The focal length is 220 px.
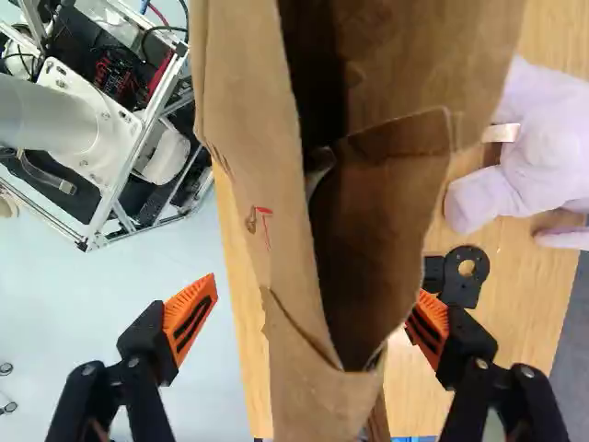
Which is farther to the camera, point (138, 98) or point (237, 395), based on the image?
point (237, 395)

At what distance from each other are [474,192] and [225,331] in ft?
4.188

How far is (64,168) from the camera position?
1.745 feet

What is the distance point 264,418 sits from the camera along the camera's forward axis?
0.439 meters

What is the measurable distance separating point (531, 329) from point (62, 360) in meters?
2.175

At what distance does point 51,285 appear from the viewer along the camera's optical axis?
1177 mm

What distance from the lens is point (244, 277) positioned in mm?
360

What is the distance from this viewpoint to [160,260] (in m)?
1.126

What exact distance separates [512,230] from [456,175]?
0.436 feet

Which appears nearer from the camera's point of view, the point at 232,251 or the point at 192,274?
the point at 232,251

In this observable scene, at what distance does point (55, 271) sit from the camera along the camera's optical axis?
1157mm

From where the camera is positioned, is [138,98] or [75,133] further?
[138,98]

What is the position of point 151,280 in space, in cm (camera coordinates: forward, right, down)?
(115.2, -79.8, 27.0)

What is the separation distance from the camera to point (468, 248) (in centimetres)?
35.5

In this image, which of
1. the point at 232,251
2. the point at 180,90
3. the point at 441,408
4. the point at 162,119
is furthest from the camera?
the point at 162,119

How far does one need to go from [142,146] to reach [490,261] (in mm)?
727

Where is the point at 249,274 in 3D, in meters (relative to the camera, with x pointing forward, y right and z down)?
(0.361, -0.087, 0.075)

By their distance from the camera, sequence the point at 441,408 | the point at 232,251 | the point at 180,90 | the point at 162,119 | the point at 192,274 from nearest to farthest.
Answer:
the point at 232,251, the point at 441,408, the point at 180,90, the point at 162,119, the point at 192,274

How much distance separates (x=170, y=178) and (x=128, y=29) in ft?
1.165

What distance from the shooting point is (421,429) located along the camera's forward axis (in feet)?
1.470

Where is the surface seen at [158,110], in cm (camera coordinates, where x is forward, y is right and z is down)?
(47.4, -31.4, -25.9)

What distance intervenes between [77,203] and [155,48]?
42.9 cm

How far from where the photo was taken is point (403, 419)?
44.4 cm
